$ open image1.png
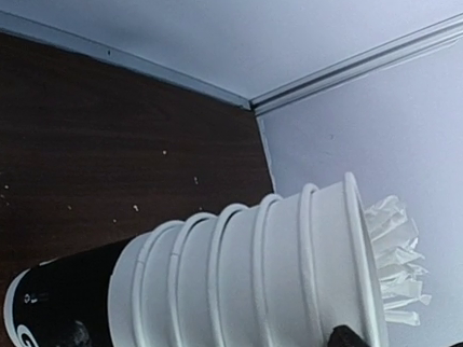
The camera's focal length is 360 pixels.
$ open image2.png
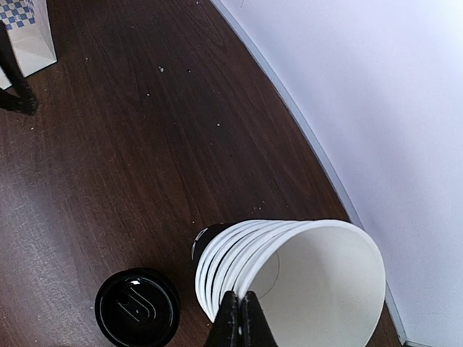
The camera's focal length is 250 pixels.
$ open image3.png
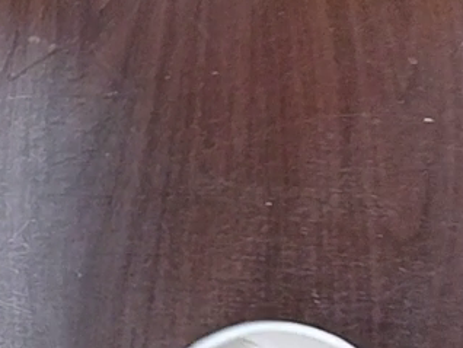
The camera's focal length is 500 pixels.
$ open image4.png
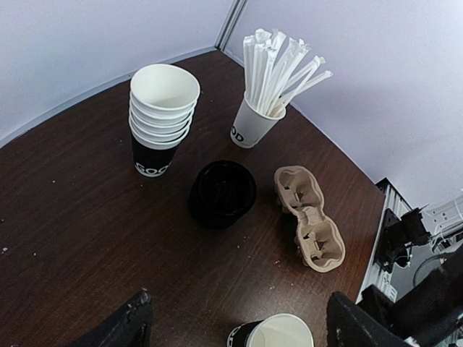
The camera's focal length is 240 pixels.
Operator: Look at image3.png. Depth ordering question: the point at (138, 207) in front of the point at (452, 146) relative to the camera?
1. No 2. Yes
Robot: 2. Yes
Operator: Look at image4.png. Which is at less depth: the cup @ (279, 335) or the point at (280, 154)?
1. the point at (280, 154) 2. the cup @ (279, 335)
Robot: 2. the cup @ (279, 335)
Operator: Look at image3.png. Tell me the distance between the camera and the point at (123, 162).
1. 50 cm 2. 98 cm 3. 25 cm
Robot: 3. 25 cm
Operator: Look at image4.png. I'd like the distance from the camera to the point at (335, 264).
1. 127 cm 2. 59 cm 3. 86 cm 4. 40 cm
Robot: 4. 40 cm
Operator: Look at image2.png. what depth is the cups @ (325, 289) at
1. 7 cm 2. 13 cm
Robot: 2. 13 cm
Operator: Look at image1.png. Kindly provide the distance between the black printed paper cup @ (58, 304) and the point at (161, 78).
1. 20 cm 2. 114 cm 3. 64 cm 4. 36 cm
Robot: 4. 36 cm
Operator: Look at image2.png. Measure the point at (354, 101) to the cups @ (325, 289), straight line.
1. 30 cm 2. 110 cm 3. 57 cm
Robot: 1. 30 cm
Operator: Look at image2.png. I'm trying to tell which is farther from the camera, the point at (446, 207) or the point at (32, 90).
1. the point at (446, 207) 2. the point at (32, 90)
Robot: 2. the point at (32, 90)
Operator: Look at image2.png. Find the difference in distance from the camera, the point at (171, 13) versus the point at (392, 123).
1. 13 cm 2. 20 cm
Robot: 1. 13 cm
